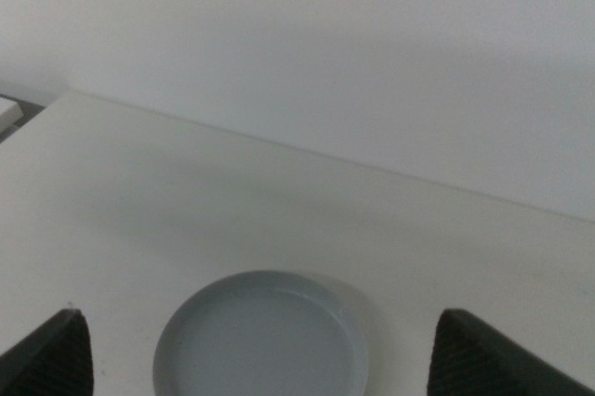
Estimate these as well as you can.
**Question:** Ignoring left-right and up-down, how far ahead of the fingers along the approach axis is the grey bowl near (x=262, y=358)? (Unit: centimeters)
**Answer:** 33.0 centimeters.

